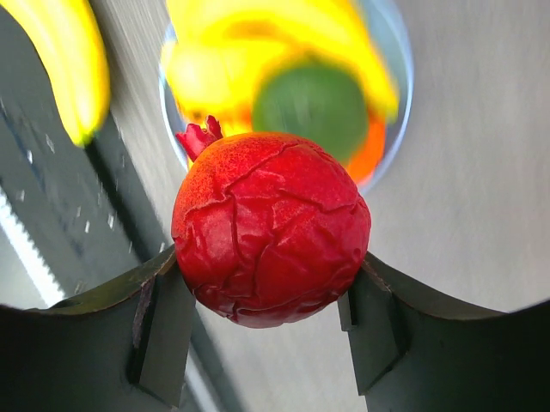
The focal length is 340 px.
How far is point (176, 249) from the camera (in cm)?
10.3
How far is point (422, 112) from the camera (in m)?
0.287
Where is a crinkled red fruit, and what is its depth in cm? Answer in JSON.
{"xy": [271, 227], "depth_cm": 9.1}
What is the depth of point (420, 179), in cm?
30.5
